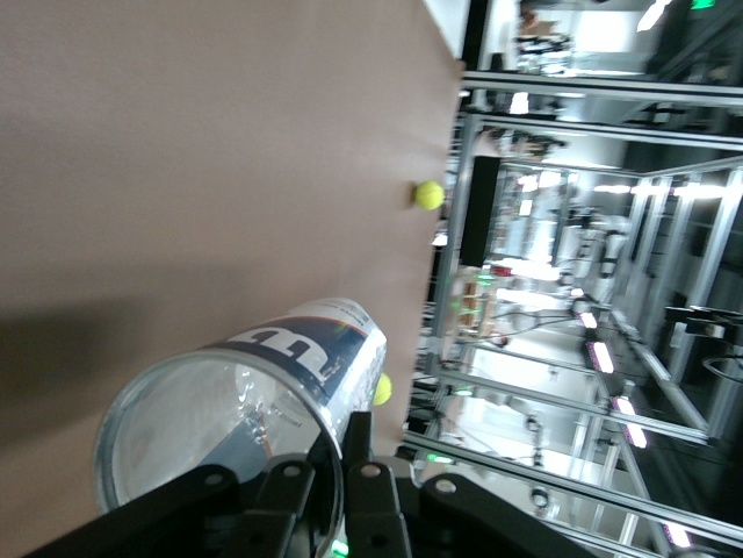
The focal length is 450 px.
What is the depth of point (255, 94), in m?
0.408
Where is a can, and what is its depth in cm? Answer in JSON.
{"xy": [251, 398], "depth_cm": 21.3}
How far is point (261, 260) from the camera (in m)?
0.474
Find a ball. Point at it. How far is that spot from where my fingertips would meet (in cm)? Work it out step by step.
Where the fingertips would meet: at (346, 454), depth ~ 16.4 cm
Ball: at (430, 192), depth ~ 102.6 cm
Forward = object depth - fingertip depth = 102.6 - 16.4 = 86.2 cm
Right of the fingertips ~ 13.5 cm
Down from the fingertips ~ -27.1 cm
Straight-line distance = sqrt(forward**2 + right**2 + down**2) = sqrt(86.2**2 + 13.5**2 + (-27.1)**2) = 91.4 cm
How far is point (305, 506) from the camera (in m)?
0.103
